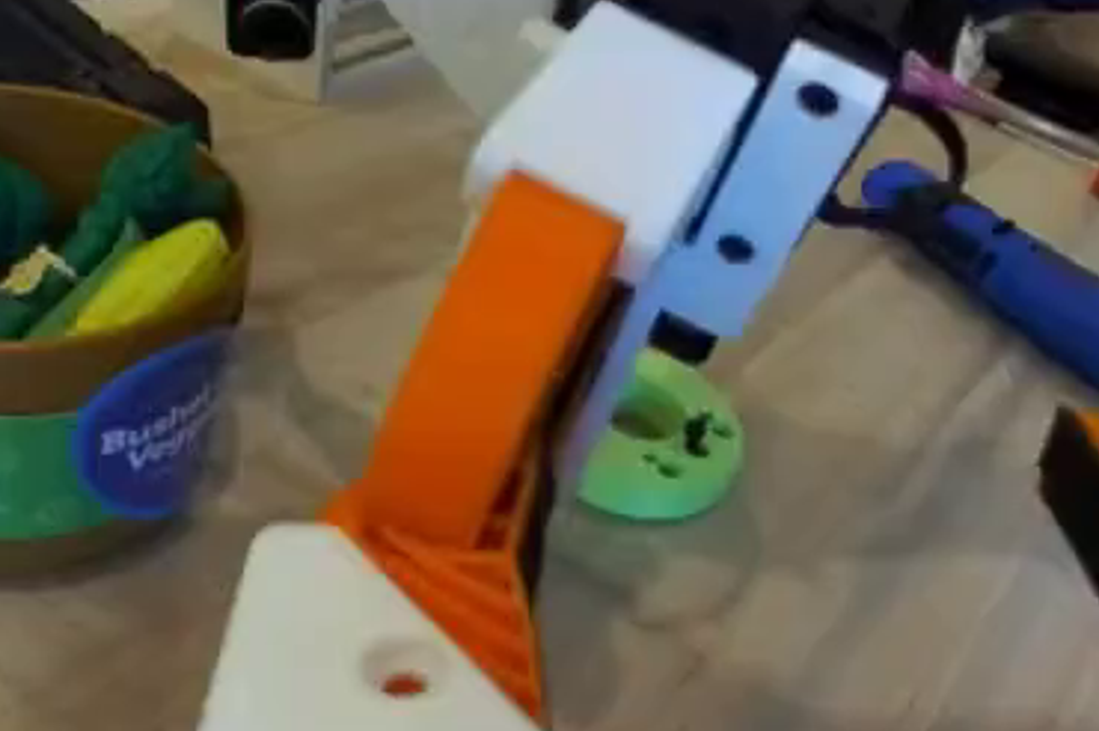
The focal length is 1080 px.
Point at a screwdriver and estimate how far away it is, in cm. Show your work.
Position in the image: (1091, 325)
Edges: (1012, 325), (1059, 256)
Apparent size = sqrt((1059 - 1012)**2 + (325 - 256)**2) = 83 px
Physical size ~ 4.3 cm
Depth = focal length * physical size / apparent size = 1080 * 4.3 / 83 = 56.0 cm
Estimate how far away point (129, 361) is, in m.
0.277
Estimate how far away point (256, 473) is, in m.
0.380
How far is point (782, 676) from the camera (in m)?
0.365
